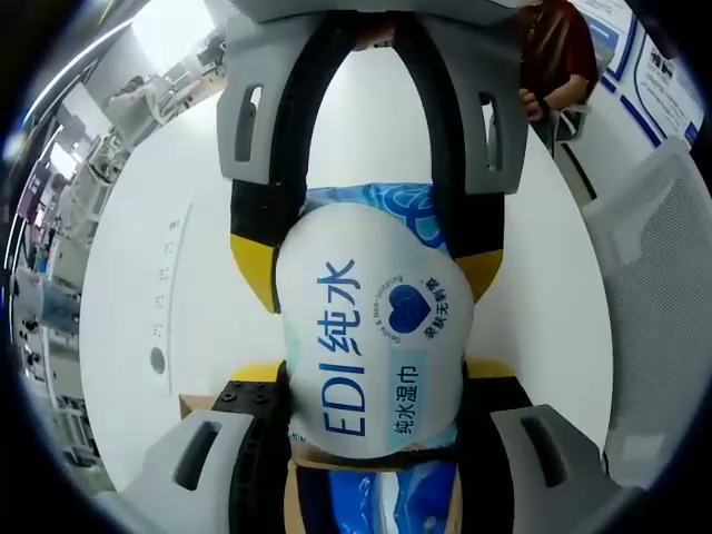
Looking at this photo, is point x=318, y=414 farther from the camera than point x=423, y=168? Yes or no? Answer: no
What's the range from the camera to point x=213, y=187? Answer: approximately 298 millimeters
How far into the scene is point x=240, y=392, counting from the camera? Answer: approximately 68 millimeters
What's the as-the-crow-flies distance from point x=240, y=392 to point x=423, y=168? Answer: approximately 272 millimeters
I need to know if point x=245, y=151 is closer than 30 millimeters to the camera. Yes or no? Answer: no
